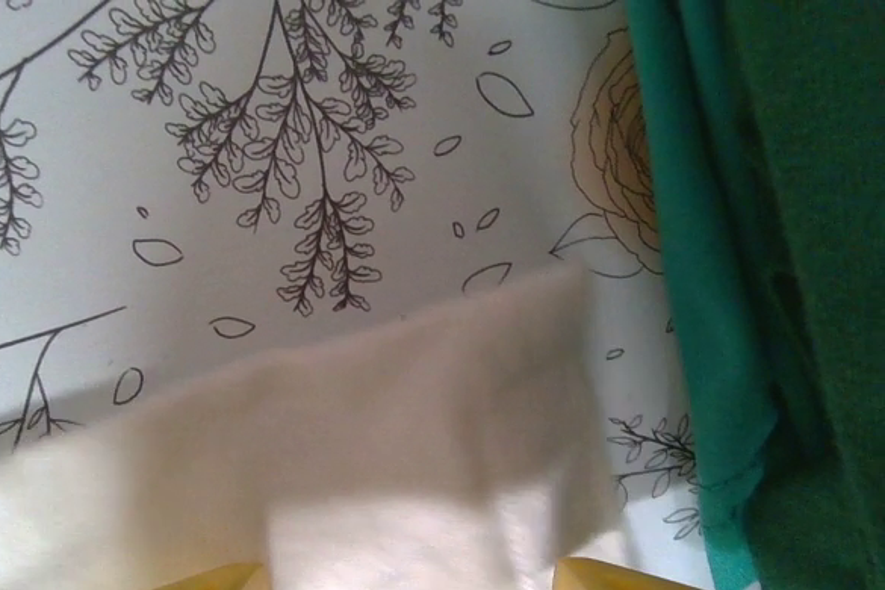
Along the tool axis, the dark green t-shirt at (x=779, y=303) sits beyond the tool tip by 1.1cm.
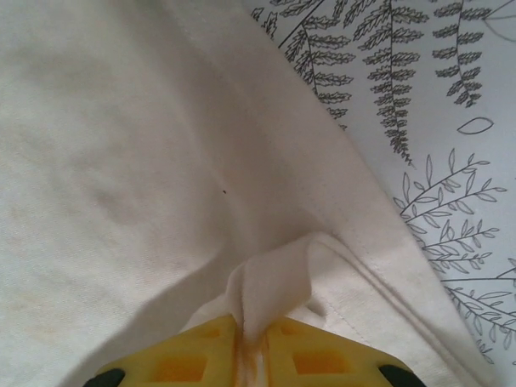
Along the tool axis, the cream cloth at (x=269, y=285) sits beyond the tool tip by 0.9cm.
